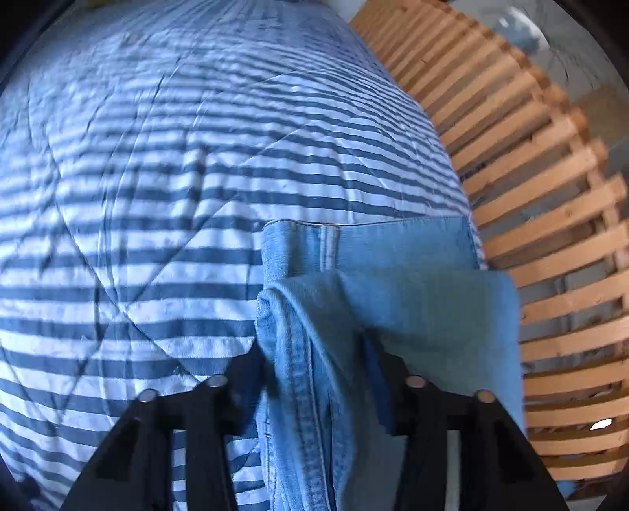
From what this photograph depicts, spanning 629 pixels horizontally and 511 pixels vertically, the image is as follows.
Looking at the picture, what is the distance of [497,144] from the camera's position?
0.869 ft

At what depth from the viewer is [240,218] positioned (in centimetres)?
14.0

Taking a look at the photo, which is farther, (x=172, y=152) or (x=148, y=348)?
(x=172, y=152)

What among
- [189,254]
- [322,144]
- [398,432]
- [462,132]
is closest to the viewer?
[398,432]

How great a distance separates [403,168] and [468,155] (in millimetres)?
203

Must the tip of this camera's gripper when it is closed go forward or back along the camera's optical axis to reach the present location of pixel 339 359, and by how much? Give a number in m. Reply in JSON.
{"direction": "back", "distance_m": 0.029}

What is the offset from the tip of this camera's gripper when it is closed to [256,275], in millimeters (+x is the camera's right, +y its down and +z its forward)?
(-35, -36, 6)

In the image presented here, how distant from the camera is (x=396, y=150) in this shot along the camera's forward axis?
0.240 meters

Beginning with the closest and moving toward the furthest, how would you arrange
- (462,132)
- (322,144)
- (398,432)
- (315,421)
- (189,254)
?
(398,432) → (315,421) → (189,254) → (322,144) → (462,132)

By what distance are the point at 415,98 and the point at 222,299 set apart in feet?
1.796

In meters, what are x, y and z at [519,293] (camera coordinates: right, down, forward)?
(0.293, 0.028, 0.258)

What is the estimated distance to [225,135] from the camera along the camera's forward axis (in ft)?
0.495

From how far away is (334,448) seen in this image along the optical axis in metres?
0.091

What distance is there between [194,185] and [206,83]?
0.431 feet

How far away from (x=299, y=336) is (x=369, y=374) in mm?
34

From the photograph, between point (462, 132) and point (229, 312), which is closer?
point (229, 312)

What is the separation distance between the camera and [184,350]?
106 millimetres

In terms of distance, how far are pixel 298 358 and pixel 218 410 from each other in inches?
1.63

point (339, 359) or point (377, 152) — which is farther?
point (377, 152)

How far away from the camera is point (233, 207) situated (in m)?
0.139

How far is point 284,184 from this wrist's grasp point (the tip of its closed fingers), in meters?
0.107

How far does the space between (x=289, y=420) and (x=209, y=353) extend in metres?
0.054

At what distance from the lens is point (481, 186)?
304 mm

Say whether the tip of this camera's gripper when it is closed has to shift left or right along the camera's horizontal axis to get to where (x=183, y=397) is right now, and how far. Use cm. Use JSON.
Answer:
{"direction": "left", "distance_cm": 4.7}

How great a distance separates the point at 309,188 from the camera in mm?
169

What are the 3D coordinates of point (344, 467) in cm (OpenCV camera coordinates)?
(1.3, 9.2, 8.8)

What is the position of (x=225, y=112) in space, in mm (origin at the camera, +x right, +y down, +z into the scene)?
(-75, -134, 157)
